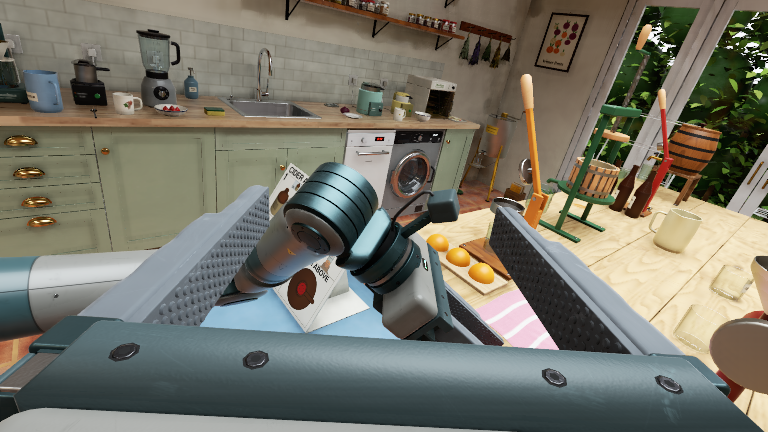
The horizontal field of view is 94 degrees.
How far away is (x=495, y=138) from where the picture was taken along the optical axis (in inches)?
157.75

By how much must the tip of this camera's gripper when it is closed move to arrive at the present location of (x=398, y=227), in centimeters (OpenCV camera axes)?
(1.5, 1.1, 14.1)

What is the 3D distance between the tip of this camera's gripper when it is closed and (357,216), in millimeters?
113

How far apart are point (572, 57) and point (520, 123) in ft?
2.779

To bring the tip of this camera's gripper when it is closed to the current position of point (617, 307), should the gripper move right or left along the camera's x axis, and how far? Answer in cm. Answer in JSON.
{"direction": "right", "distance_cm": 7.7}

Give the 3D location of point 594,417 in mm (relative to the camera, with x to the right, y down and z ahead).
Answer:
(37, 36, 64)

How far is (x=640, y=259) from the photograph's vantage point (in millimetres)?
1306

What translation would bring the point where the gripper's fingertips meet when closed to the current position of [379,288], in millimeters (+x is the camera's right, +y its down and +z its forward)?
(-4, 70, 139)

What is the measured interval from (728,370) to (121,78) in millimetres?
2801

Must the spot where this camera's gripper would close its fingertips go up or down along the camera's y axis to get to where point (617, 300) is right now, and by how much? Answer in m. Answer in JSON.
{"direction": "down", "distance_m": 0.029}

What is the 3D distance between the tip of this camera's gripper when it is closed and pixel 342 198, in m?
0.110

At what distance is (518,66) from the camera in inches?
166.37

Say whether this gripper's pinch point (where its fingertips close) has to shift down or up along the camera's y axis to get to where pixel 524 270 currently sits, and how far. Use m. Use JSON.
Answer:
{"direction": "down", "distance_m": 0.025}

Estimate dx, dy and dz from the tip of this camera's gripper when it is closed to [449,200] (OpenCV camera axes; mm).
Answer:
(57, -13, 100)

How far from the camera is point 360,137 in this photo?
263.1cm

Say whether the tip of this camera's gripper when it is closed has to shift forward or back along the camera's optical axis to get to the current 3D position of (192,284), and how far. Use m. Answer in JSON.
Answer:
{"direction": "back", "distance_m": 0.091}

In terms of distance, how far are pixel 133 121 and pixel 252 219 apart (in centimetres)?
197.3

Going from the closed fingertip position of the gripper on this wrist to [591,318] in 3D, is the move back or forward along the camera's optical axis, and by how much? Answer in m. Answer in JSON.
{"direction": "back", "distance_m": 0.092}

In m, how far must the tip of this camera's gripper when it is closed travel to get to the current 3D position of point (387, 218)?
0.147

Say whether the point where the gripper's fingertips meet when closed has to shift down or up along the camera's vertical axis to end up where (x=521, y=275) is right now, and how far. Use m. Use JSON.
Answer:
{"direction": "down", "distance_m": 0.027}
